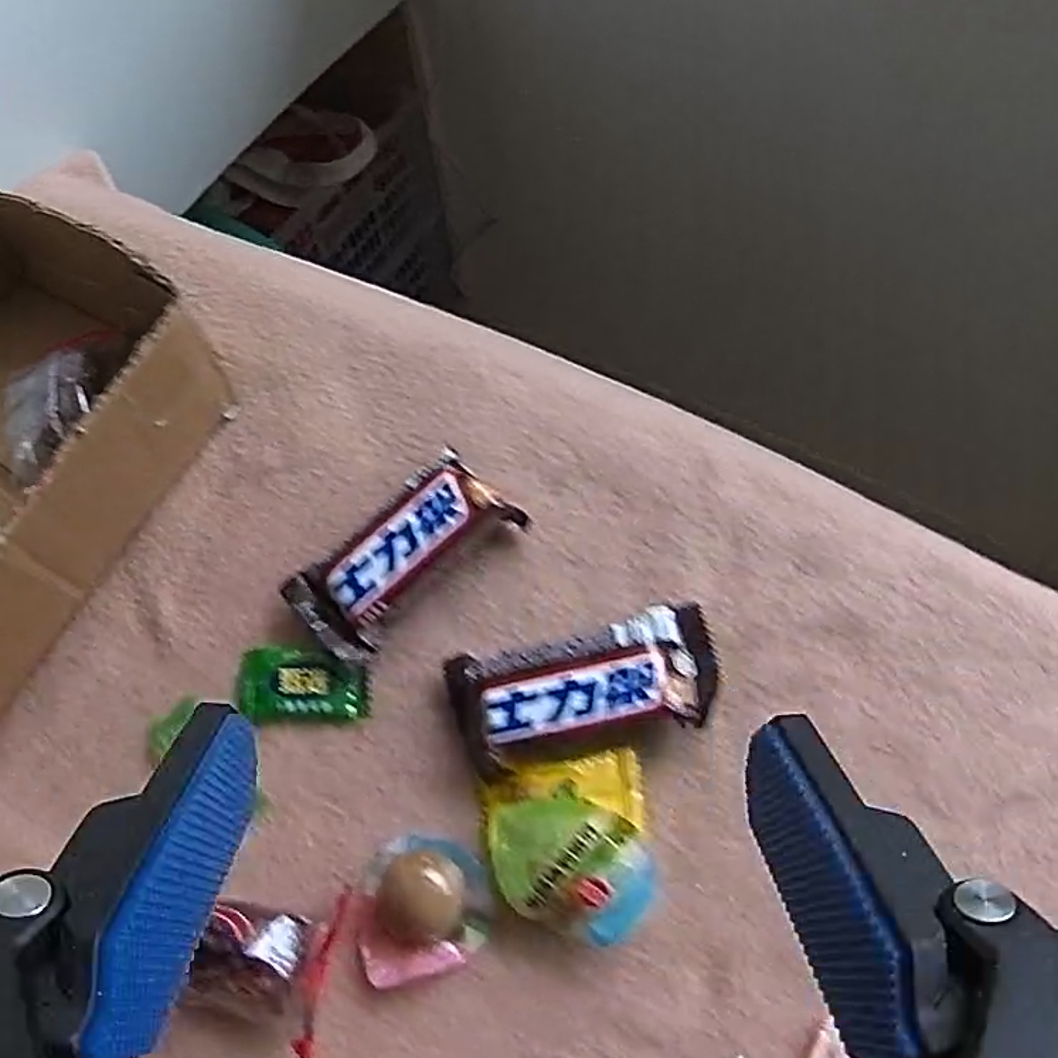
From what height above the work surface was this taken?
26.5 centimetres
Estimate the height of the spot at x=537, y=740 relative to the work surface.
1.6 centimetres
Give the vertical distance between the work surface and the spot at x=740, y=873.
0.0 centimetres
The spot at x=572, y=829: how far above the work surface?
1.7 centimetres
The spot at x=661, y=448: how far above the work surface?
0.0 centimetres
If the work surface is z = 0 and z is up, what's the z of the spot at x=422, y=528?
1.9 centimetres
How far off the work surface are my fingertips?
13.3 centimetres
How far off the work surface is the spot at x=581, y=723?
1.8 centimetres
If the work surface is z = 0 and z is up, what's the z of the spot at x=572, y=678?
1.9 centimetres
